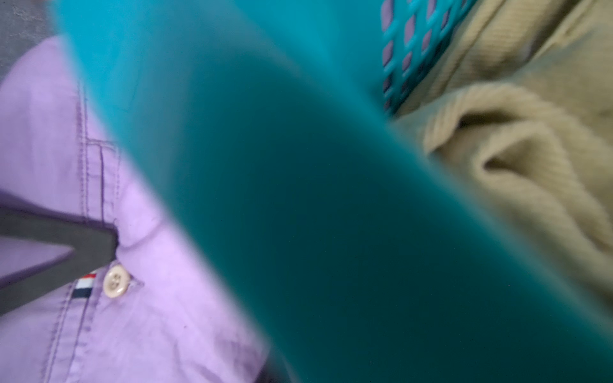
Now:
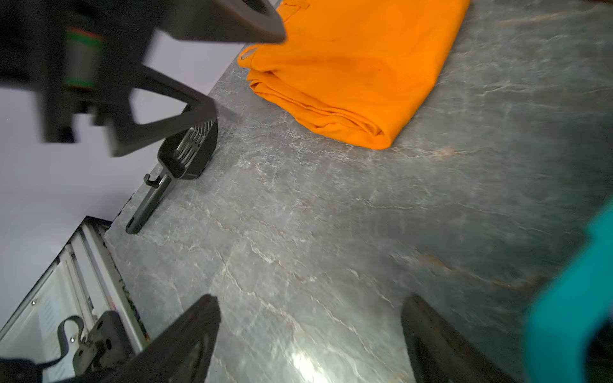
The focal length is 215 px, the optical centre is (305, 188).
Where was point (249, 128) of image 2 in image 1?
out of view
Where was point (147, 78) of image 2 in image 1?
moved
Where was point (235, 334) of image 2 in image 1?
out of view
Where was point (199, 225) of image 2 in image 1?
out of view
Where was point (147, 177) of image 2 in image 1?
out of view
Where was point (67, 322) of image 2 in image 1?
out of view
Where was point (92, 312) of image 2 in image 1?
out of view
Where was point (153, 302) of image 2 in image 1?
out of view
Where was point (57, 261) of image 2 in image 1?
out of view
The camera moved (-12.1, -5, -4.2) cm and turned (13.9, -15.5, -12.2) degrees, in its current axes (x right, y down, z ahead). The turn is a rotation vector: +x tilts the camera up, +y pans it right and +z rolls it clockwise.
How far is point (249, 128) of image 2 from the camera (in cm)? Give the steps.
Match in image 1: out of view, so can't triangulate
Depth by eye ≈ 32.3 cm
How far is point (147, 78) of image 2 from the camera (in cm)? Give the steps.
Match in image 1: it moved, so can't triangulate
Depth by eye ≈ 14.2 cm
